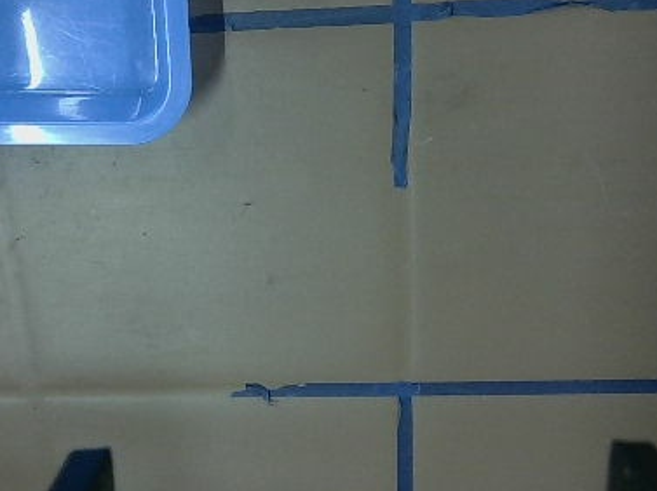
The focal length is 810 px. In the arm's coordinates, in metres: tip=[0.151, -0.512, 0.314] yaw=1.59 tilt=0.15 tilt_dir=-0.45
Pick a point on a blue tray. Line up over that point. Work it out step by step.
Blue tray: at (42, 32)
Spot straight below the gripper: (355, 134)
Error right in the image ≈ -0.179 m
Error up in the image ≈ 0.062 m
Image right, in the arm's axes = (cos(yaw), sin(yaw)) = (cos(1.59), sin(1.59)) = (-0.019, 1.000)
Image up, in the arm's axes = (-sin(yaw), cos(yaw)) = (-1.000, -0.019)
Move = error right · image right + error up · image up = -0.179 · (-0.019, 1.000) + 0.062 · (-1.000, -0.019) = (-0.059, -0.180) m
New position = tip + move = (0.151, -0.512) + (-0.059, -0.180) = (0.092, -0.692) m
Length of the move = √((-0.059)² + (-0.180)²) = 0.189 m
Already lined up (within 0.02 m)? 0.189 ≥ 0.02, so no
